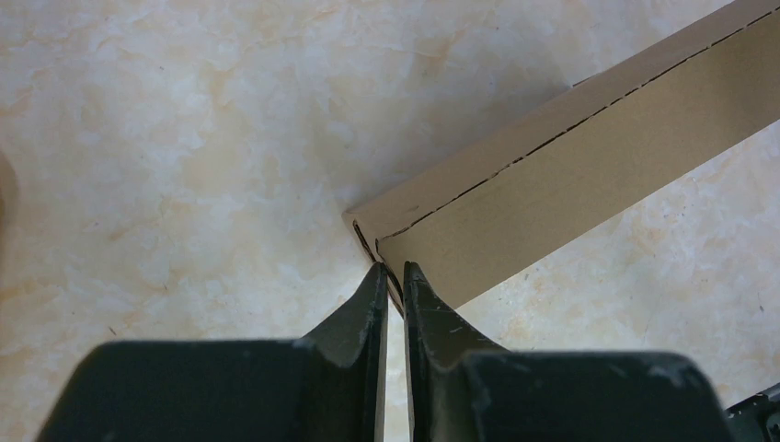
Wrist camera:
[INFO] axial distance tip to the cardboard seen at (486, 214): 3.6 cm.
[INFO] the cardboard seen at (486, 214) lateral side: Right.
